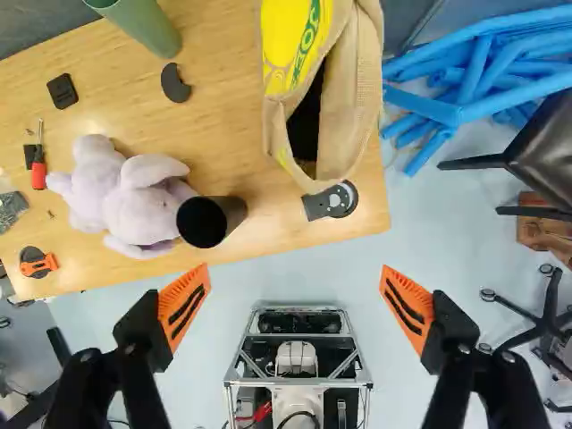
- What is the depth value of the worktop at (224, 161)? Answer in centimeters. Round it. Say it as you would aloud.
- Fifty centimetres
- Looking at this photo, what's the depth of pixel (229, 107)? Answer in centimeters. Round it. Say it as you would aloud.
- Forty-eight centimetres
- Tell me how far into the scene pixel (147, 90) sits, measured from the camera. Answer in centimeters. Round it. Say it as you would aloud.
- Forty-eight centimetres
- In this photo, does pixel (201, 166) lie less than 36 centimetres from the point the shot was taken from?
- No
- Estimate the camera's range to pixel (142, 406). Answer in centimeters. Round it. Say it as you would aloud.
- Six centimetres
